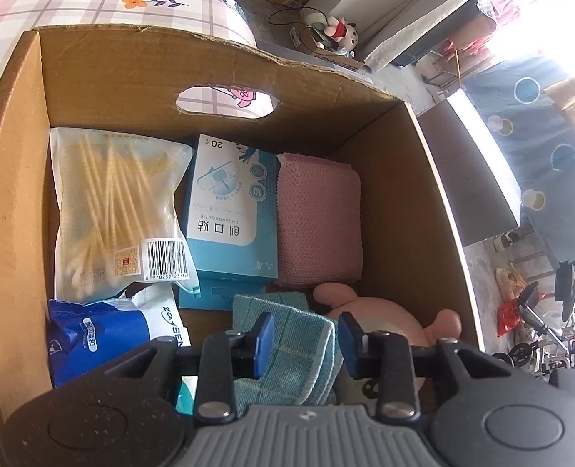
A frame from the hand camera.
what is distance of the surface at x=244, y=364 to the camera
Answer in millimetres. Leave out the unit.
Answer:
93
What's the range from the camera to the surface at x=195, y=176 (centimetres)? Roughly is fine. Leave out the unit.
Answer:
22
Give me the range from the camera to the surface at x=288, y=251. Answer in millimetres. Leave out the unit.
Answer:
240
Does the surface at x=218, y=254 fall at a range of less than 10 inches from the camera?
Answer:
yes
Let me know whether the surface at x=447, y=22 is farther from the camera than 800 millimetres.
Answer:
yes
